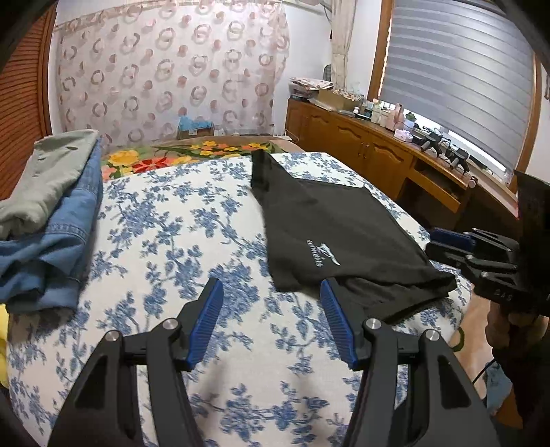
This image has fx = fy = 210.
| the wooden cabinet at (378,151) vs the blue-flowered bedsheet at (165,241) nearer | the blue-flowered bedsheet |
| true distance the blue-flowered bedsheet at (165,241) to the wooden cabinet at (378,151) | 1433 millimeters |
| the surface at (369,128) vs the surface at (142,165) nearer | the surface at (142,165) |
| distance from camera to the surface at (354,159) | 1468 millimeters |
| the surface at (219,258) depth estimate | 225 millimeters |
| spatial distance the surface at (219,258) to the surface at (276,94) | 2215 millimeters |
